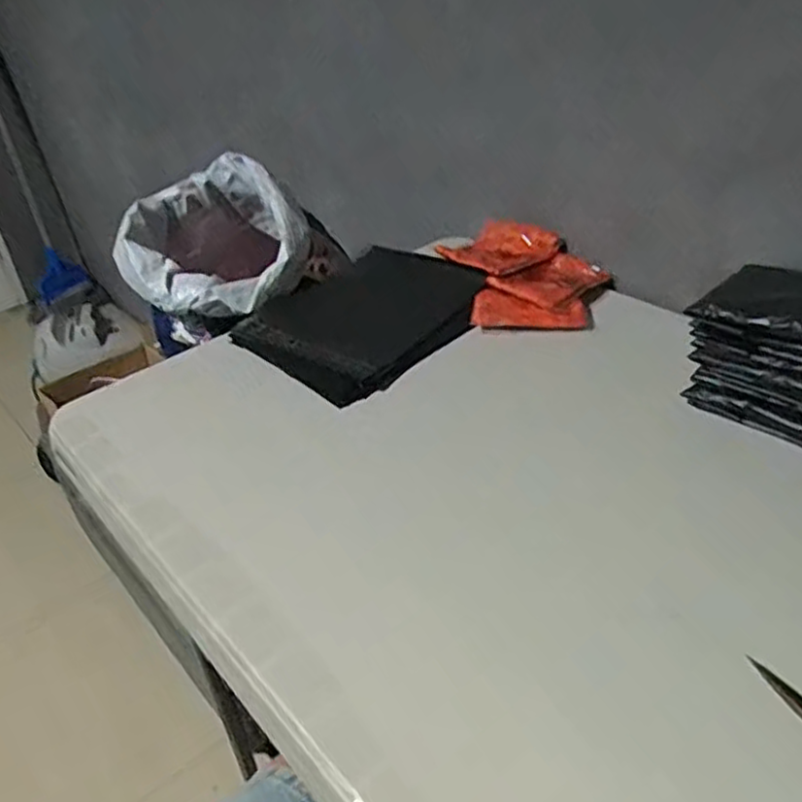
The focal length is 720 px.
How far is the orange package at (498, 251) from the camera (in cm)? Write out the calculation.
Endpoints: (435, 249), (562, 242)
Real size ≈ 16.2 cm
Apparent size = √((562 − 435)² + (249 − 242)²) = 127 px
Depth = focal length × real size ÷ apparent size = 720 × 16.2 ÷ 127 = 91.8 cm
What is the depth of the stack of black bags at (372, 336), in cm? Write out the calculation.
Endpoints: (280, 369), (473, 268)
Real size ≈ 25.4 cm
Apparent size = √((473 − 280)² + (369 − 268)²) = 218 px
Depth = focal length × real size ÷ apparent size = 720 × 25.4 ÷ 218 = 83.9 cm
